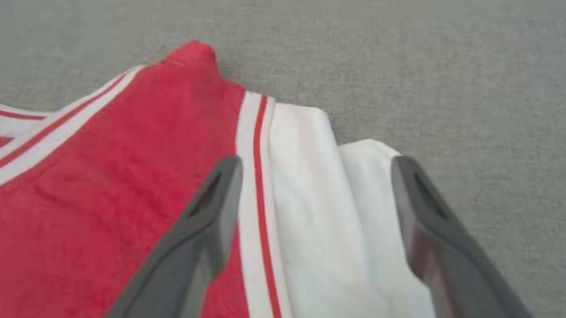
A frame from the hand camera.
Tell me the distance from the camera to pixel [546, 46]. A rough figure will do. Answer: Maybe 24 centimeters.
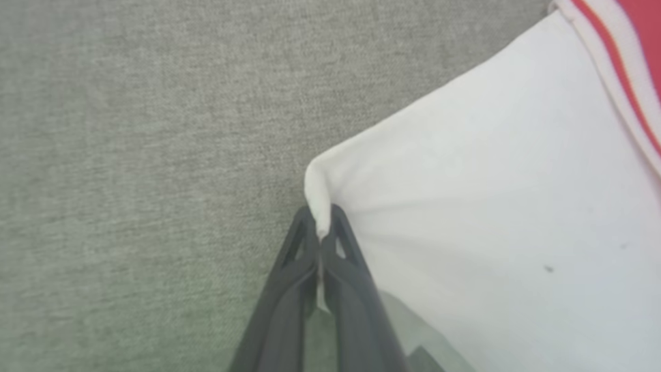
Tell me the distance from the camera to pixel [378, 10]. A rough figure will do. Answer: Maybe 12 centimeters.
